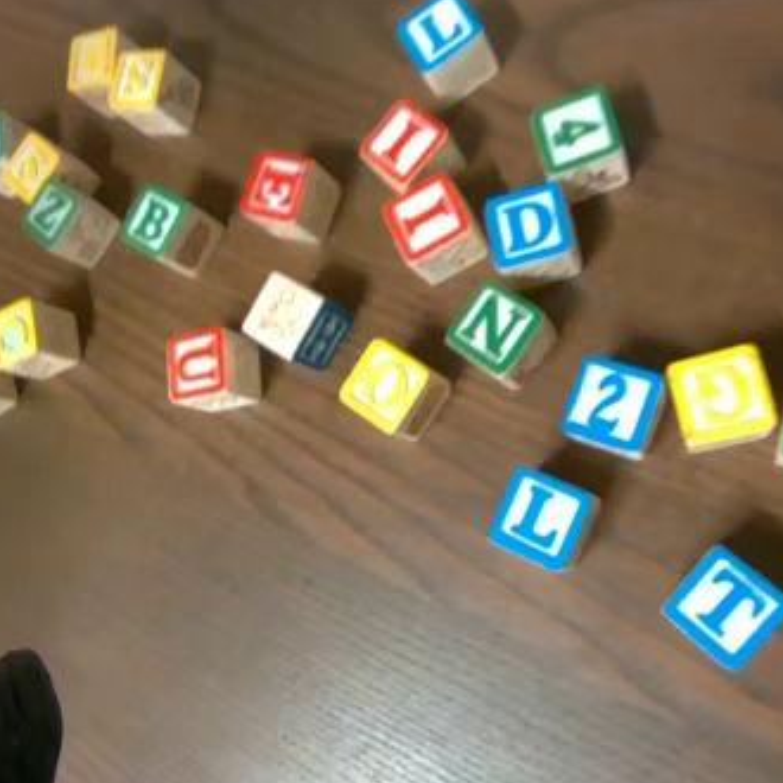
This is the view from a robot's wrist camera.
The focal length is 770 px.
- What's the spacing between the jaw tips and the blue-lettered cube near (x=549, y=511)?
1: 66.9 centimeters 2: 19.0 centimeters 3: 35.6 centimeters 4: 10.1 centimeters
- 2
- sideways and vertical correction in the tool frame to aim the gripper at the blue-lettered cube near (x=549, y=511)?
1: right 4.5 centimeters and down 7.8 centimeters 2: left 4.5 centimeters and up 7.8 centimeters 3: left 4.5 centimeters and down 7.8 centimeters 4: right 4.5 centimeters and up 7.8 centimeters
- 1
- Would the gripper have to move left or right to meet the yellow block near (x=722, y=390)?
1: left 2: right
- 2
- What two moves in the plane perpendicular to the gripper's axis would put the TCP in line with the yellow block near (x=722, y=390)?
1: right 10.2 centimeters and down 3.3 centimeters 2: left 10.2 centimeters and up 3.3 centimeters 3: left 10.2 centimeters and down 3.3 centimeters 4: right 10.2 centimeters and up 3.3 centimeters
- 1
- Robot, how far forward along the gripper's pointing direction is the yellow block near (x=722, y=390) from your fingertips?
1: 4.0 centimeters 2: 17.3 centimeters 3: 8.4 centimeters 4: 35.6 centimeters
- 2
